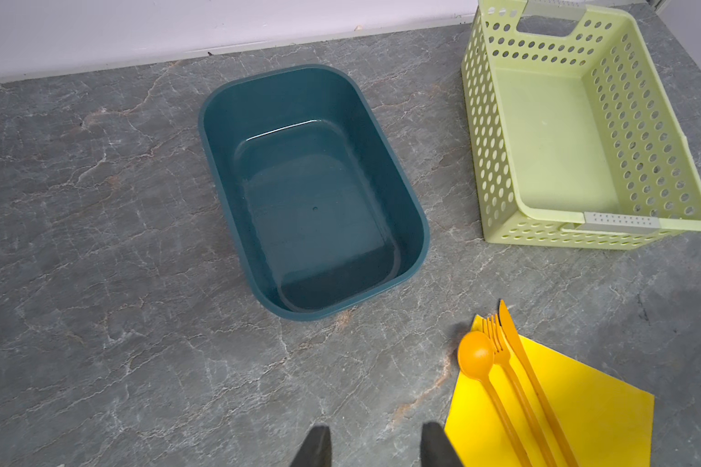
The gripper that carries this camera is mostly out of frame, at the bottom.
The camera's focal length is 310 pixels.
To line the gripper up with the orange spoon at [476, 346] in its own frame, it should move 10.5 cm right and 10.9 cm down.
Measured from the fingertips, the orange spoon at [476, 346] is 23.1 cm away.
